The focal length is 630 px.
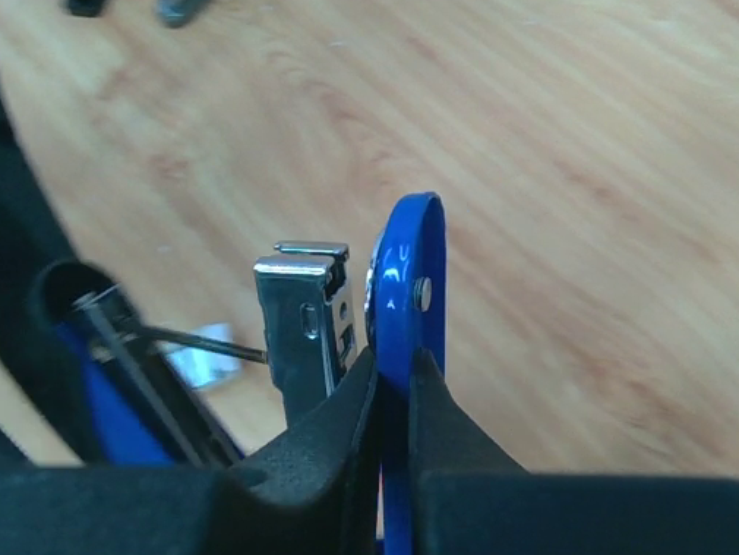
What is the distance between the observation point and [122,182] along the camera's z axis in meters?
0.429

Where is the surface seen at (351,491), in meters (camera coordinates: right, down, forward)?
(-0.002, 0.023, 0.067)

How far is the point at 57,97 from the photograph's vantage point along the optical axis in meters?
0.468

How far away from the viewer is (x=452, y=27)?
40.4cm

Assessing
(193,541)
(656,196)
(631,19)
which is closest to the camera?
(193,541)

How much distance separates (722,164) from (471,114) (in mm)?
146

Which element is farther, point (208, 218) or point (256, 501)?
point (208, 218)

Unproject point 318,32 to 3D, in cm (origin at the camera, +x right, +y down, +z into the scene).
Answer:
(-3.3, -16.5, 42.9)

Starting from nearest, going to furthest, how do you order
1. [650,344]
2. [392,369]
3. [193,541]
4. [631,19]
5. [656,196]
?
[193,541] → [392,369] → [650,344] → [656,196] → [631,19]

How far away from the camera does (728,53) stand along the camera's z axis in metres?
0.351

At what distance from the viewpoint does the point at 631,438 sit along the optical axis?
0.301m

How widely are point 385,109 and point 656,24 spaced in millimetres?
174

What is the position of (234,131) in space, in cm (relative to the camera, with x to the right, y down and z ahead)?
(-8.6, -9.5, 42.0)

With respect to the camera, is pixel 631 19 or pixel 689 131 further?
pixel 631 19

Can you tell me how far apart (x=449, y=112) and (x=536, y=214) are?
0.285ft

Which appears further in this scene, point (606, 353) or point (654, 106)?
point (654, 106)

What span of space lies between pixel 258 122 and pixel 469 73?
139 mm

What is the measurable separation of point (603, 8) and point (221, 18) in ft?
0.855

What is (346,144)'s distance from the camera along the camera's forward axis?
1.298 ft

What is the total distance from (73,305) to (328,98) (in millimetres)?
267

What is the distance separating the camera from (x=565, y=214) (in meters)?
0.346

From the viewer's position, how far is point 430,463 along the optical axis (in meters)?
0.080

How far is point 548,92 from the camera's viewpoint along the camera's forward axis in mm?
372
